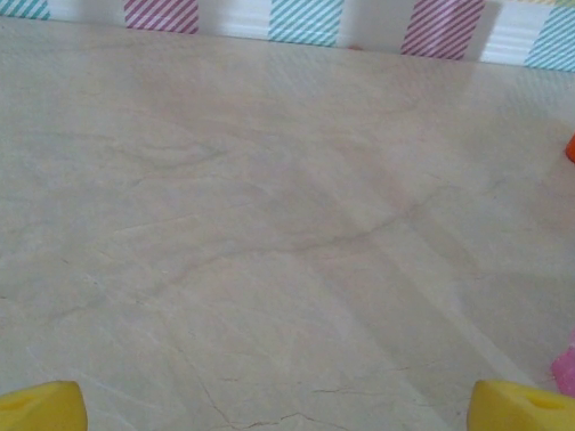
(1) the camera and the point at (0, 14) more than 0.2 m apart?
Solution: Yep
(2) Which of these two is further from the camera: the point at (91, 88), the point at (552, 302)?
Solution: The point at (91, 88)
(3) At what distance from the camera does the point at (398, 295) appear in m?
Solution: 0.304 m
(4) Which is closest to the camera between the point at (165, 26) and the point at (345, 241)?
Solution: The point at (345, 241)
(5) distance from camera to the point at (16, 260) in m?
Solution: 0.278 m
